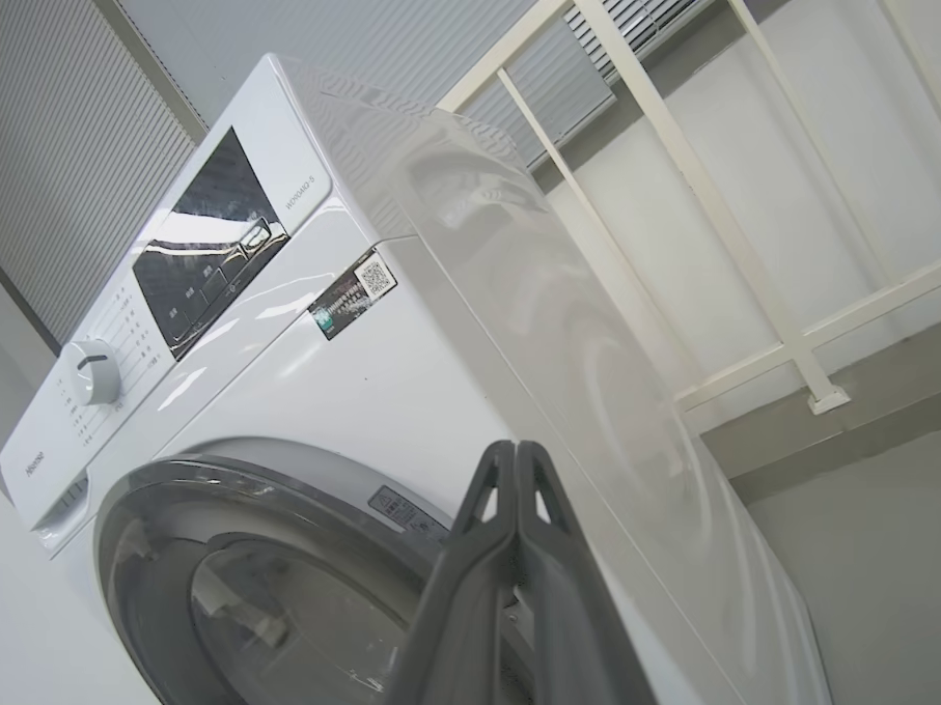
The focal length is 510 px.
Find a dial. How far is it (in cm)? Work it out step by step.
Position in the image: (90, 370)
Edges: (83, 340), (100, 403)
Size in pixels = sqrt((100 - 83)^2 + (403 - 340)^2) = 65 px
True size ≈ 5.5 cm
Distance from the camera = focal length * true size / size in pixels = 510 * 5.5 / 65 = 43.2 cm
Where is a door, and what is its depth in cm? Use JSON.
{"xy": [253, 580], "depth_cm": 47.2}
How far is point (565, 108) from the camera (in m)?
1.041
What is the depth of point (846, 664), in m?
0.633
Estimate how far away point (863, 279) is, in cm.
95.3
